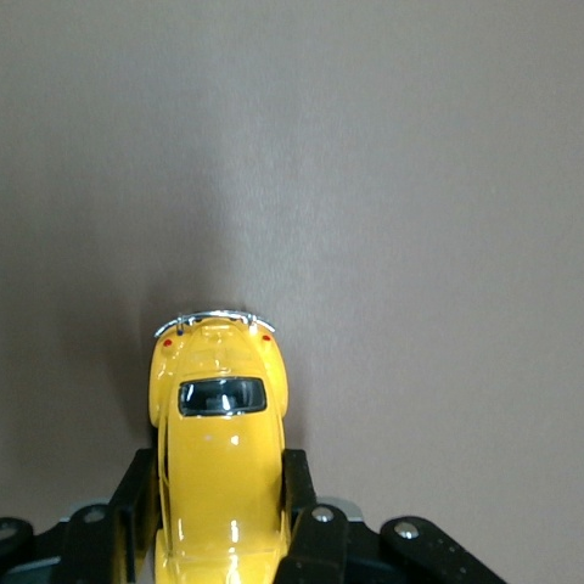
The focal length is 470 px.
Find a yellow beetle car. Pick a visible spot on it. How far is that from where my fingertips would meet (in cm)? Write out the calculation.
Where the fingertips would meet: at (219, 475), depth ≈ 16.4 cm
Yellow beetle car: at (217, 383), depth ≈ 13.5 cm
Ahead = object depth − fingertip depth = 13.5 − 16.4 = -2.9 cm
Right of the fingertips ≈ 0.1 cm
Down from the fingertips ≈ -3.7 cm
Distance = √(ahead² + right² + down²) = √((-2.9)² + 0.1² + (-3.7)²) = 4.7 cm
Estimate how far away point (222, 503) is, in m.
0.131
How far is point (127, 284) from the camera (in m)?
0.156
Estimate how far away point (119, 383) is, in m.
0.158
